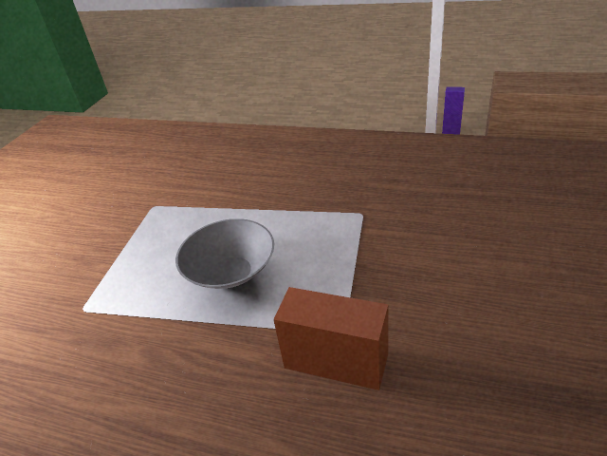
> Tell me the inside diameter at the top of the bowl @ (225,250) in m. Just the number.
0.168
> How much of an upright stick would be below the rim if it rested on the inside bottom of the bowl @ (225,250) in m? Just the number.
0.052
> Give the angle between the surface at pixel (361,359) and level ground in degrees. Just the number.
90
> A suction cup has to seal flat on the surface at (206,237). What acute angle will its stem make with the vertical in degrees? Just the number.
50
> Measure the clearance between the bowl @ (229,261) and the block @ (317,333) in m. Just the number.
0.110
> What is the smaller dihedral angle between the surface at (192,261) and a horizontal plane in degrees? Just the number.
47
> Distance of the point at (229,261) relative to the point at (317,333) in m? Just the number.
0.321
